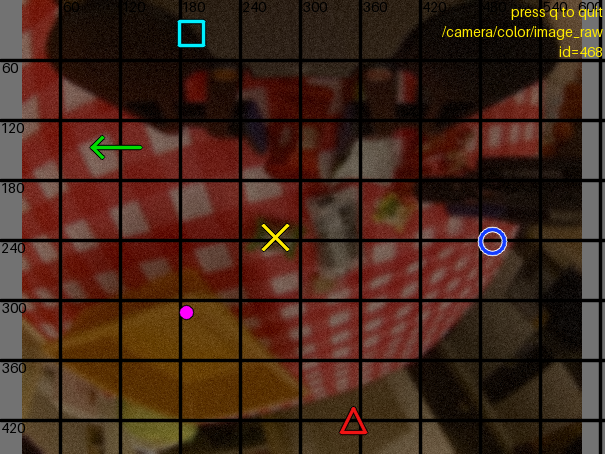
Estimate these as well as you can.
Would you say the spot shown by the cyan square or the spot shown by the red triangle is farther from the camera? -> the spot shown by the red triangle
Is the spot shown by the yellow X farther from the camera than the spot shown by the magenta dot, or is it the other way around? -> the spot shown by the magenta dot
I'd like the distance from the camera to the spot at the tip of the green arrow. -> 5.3 in
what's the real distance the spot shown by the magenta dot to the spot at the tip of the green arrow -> 7.3 in
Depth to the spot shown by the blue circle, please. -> 14.6 in
